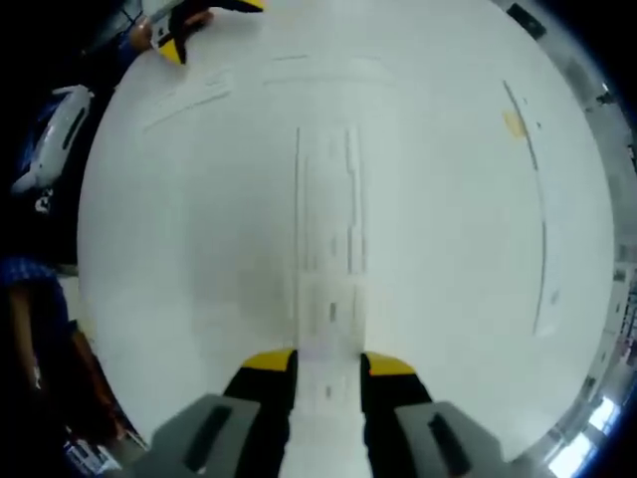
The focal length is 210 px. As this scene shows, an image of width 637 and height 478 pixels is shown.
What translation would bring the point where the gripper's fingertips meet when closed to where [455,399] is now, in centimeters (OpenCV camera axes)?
(10.9, 8.2, 0.2)

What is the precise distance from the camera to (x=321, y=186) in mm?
120

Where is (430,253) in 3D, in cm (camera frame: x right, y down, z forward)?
(6.8, 0.1, 12.4)

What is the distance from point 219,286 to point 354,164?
0.12 metres

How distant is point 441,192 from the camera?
0.12 meters

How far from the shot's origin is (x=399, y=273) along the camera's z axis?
12.4cm

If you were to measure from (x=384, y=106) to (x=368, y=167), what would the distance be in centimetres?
5.4

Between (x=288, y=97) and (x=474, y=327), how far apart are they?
0.22 meters

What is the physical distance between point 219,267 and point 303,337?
0.229 feet

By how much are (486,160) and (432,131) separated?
53mm

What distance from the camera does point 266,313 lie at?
12.4cm

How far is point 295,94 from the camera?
0.390ft

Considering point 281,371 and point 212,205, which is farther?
point 212,205

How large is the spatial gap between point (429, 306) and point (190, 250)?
16.7 centimetres

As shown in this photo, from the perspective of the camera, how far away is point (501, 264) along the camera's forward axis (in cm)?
12.3

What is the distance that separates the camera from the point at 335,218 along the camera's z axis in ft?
0.40

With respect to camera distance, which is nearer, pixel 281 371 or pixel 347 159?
pixel 281 371

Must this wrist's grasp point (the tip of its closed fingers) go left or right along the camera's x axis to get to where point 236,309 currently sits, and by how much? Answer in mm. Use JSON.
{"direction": "left", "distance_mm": 69}

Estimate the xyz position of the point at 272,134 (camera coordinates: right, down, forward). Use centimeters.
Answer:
(-3.5, -7.8, 12.1)

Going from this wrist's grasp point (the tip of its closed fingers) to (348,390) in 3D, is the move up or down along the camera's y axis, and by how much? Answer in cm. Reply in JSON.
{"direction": "down", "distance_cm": 3.9}

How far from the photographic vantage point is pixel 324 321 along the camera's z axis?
0.12 meters

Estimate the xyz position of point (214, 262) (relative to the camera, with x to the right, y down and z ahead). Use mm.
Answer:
(-73, 7, 124)

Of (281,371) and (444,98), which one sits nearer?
(281,371)

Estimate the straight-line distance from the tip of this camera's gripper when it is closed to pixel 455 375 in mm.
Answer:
109

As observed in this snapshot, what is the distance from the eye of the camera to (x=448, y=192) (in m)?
0.12
